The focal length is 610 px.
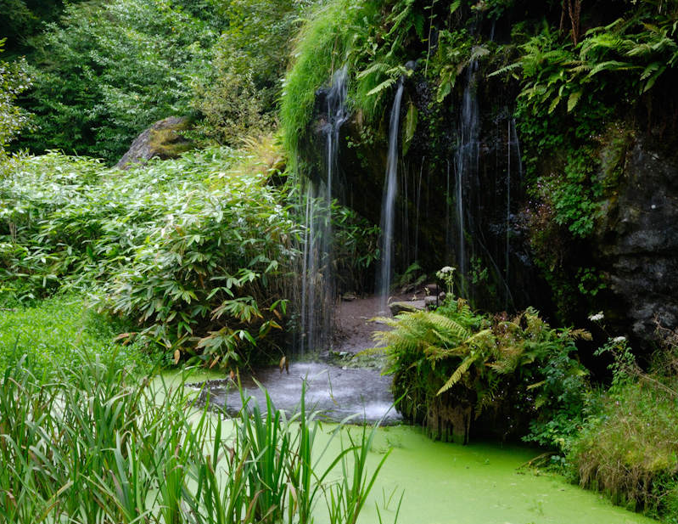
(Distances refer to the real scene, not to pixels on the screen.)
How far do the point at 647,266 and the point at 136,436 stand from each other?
140 inches

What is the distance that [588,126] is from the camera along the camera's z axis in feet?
15.0

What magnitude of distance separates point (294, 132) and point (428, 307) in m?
2.71

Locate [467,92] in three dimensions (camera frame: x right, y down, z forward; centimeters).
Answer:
(109, -143, 525)

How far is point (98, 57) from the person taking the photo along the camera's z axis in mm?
15440

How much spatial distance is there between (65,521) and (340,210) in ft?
16.4

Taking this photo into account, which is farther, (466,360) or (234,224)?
(234,224)

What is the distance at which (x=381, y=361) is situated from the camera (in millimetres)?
6424

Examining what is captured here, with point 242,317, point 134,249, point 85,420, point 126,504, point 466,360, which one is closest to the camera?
point 126,504

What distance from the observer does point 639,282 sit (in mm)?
4368

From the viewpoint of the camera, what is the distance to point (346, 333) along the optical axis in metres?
7.21

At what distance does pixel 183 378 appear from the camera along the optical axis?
325 centimetres

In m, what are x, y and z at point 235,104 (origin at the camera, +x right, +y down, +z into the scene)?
(-1.89, -2.86, 11.15)

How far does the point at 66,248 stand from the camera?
8465 millimetres

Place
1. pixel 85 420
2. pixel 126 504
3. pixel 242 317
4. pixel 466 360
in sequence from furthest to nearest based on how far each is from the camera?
pixel 242 317 > pixel 466 360 > pixel 85 420 > pixel 126 504

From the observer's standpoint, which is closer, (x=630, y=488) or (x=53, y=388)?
(x=630, y=488)

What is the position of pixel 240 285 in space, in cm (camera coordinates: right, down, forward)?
(-102, 25, 627)

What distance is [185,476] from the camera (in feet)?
8.59

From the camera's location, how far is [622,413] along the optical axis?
141 inches

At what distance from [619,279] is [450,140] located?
1.83 m

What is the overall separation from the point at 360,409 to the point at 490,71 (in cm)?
300

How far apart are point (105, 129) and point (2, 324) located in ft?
32.9

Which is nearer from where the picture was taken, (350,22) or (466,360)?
(466,360)
